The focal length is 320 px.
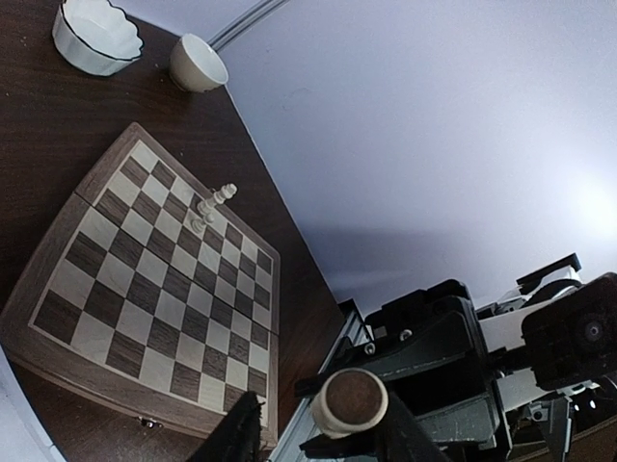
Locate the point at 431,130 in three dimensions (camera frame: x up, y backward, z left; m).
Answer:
(0.222, -0.601, -0.229)

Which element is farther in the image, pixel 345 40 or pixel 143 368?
pixel 345 40

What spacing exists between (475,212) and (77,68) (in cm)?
71.1

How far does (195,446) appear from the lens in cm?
24.3

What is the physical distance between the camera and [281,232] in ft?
1.944

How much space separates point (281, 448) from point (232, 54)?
2.662 feet

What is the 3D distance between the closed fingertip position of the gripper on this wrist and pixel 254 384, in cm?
25.7

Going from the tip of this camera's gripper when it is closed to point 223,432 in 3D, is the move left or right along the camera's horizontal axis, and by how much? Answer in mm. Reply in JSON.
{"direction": "left", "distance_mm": 24}

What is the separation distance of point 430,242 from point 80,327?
614 millimetres

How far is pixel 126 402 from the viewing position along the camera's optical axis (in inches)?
7.52

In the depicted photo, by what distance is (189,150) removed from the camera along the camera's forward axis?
442 mm

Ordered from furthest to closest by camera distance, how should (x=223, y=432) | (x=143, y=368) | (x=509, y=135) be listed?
(x=509, y=135), (x=143, y=368), (x=223, y=432)

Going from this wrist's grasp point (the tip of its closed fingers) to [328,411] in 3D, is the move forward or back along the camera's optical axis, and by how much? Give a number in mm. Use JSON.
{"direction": "back", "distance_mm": 24}

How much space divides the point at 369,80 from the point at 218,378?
611 millimetres

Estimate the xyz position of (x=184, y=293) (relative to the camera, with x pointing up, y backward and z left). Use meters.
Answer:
(-0.051, -0.295, 0.129)

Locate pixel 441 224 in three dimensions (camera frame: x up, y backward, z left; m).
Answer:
(0.032, -0.629, -0.252)

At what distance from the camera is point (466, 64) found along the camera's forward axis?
0.549 metres

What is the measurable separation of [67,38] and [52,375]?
351 mm

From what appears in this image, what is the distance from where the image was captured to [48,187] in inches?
8.66

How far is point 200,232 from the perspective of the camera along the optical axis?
351 mm

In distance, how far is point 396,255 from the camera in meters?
0.670

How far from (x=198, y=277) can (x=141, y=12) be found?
539mm

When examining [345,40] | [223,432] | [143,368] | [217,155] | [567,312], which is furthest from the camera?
[345,40]

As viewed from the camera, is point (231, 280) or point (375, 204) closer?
point (231, 280)

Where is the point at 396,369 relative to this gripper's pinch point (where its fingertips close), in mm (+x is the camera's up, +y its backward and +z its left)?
(8, -13, -27)

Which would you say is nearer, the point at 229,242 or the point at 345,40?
the point at 229,242

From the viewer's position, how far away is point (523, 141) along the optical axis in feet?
1.786
